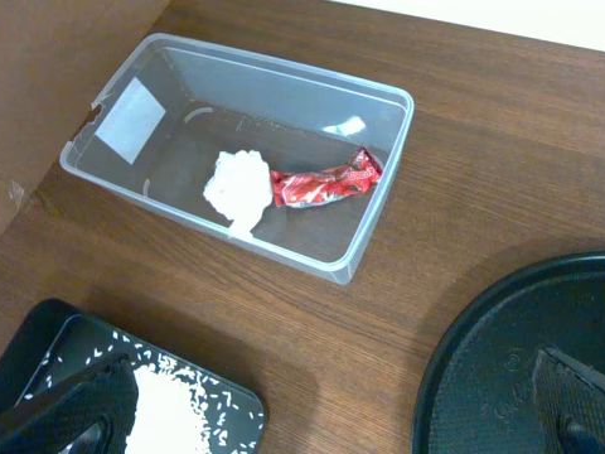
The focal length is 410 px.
gap fingertips the red wrapper seen at [304, 189] (inches) = 13.7
gap fingertips the white tissue seen at [237, 193] (inches) = 14.6
